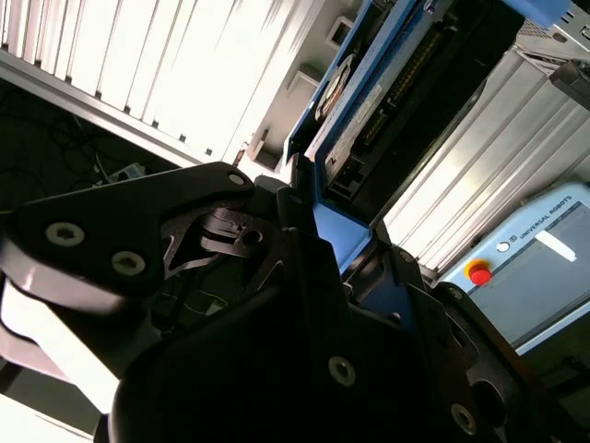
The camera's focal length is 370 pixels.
Operator: Which is at a greater distance from the camera, the spot at (20,41) or the disk at (363,101)? Answer in a sentence.
Robot: The spot at (20,41) is deeper.
Operator: Which is at a greater distance from the camera, the spot at (391,161) or the spot at (473,427)? Answer in a sentence.
Robot: The spot at (391,161) is deeper.
Operator: Which is at a greater distance from the camera, the spot at (379,134) or the spot at (35,32)? Answer in a sentence.
Robot: The spot at (35,32) is deeper.
